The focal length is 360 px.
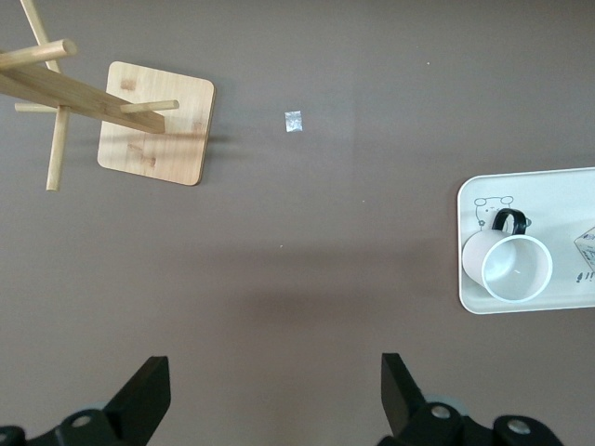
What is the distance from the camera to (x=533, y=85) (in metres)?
0.522

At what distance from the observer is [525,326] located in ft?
1.875

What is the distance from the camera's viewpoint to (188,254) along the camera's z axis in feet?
1.867

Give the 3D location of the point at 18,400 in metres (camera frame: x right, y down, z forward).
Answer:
(-0.480, 0.294, 0.609)

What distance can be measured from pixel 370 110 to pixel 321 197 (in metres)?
0.148

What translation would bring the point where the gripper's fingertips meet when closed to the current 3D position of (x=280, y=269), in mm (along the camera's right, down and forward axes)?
(-21, 5, 404)

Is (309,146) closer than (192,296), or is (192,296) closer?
(309,146)

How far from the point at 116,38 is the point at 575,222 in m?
0.745

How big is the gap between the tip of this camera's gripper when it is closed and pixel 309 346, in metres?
0.441

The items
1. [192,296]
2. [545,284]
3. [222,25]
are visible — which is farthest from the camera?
[192,296]

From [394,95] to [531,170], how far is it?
0.236m

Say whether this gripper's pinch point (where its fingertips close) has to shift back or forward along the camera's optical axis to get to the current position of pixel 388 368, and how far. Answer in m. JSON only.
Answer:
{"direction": "back", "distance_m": 0.027}

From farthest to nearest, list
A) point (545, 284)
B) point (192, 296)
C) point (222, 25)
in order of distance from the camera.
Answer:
point (192, 296), point (222, 25), point (545, 284)

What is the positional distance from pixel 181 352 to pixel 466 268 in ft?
1.544

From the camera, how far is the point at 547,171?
0.537 m

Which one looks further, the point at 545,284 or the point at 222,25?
the point at 222,25

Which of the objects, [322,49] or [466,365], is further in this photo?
[466,365]

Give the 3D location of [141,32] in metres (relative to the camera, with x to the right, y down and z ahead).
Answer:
(-0.234, -0.288, 0.526)

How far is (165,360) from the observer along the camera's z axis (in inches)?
6.16

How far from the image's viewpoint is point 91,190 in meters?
0.560

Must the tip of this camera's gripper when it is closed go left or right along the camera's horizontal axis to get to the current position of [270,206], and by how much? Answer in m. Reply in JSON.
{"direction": "left", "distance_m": 0.036}

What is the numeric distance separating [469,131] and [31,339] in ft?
2.551

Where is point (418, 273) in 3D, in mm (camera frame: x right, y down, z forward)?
(186, 73, 564)

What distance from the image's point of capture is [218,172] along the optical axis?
21.68 inches

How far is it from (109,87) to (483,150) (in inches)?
22.32

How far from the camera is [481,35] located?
0.515 m

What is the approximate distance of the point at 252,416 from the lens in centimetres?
60.4
